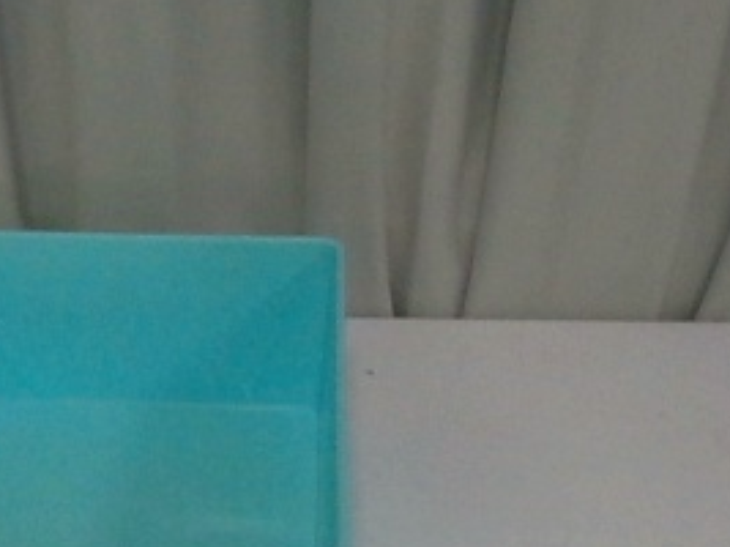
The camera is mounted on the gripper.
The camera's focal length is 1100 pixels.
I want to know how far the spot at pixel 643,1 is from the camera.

60.6 cm.

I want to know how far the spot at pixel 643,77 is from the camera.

62.5 cm.

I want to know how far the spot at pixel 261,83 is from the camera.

61.7 cm.

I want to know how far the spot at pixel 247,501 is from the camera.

52.8 cm.

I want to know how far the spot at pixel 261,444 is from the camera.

57.6 cm.

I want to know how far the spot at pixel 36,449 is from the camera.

55.7 cm.

